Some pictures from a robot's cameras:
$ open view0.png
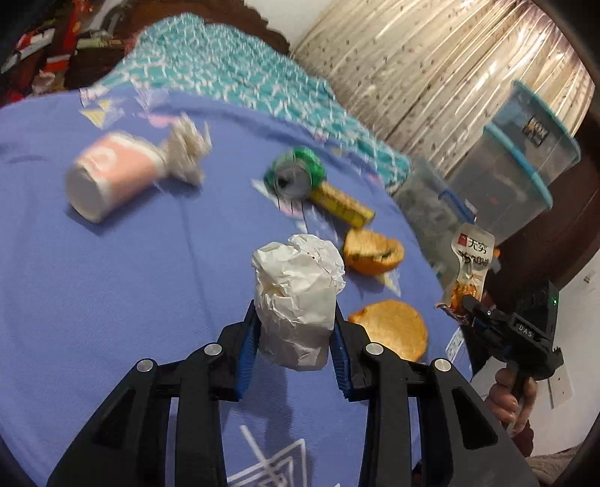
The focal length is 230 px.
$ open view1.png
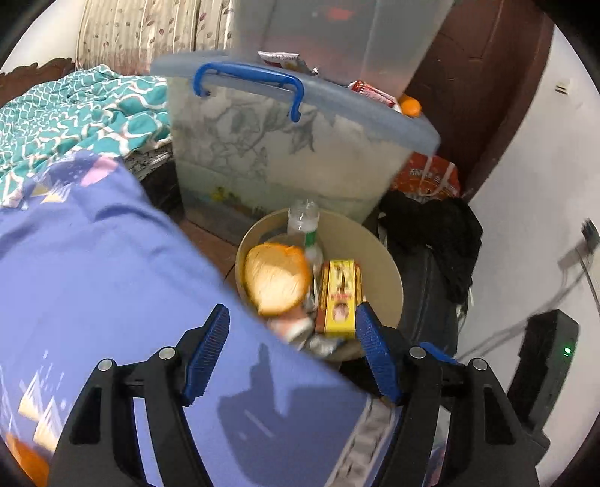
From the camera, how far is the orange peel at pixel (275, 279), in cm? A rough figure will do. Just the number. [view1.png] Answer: 25
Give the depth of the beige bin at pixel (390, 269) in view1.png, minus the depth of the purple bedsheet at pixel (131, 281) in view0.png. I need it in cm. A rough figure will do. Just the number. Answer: 17
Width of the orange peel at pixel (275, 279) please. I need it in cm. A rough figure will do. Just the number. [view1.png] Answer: 8
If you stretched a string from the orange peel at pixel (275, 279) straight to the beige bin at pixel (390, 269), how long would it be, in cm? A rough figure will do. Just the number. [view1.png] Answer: 17
